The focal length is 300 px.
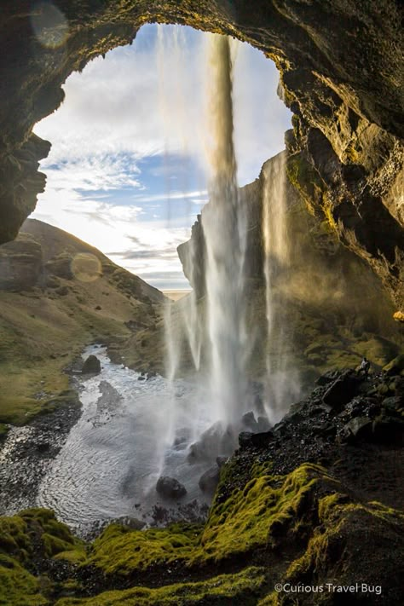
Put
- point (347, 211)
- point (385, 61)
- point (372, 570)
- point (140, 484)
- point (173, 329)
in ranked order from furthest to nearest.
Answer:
1. point (173, 329)
2. point (347, 211)
3. point (140, 484)
4. point (385, 61)
5. point (372, 570)

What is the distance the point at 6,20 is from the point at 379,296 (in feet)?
118

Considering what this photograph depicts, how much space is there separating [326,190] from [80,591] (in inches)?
1064

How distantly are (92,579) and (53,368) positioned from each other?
4269 centimetres

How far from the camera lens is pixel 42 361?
160 feet

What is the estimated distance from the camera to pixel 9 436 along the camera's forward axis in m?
24.7

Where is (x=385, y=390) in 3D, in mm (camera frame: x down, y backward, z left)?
(4778, -16578, -9998)

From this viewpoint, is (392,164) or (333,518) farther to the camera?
(392,164)

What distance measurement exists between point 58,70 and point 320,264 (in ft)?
108

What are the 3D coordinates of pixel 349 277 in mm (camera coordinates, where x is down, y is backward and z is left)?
(-3020, -35969, -17464)

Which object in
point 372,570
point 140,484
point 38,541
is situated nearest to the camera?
point 372,570

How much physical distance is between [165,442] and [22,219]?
846 inches

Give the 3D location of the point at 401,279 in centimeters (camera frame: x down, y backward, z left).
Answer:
(-159, -2102, -1373)

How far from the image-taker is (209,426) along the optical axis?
84.4ft

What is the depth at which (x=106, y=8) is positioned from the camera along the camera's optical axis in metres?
13.8

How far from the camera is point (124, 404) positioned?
1323 inches

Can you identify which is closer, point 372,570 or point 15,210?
point 372,570

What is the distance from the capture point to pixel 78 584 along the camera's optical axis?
8.91 metres

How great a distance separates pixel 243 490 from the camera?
12.5m

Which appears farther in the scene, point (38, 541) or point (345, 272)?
point (345, 272)

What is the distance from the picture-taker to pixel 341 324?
3691cm

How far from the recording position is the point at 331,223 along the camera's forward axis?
26.4 meters

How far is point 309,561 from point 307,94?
67.9 ft
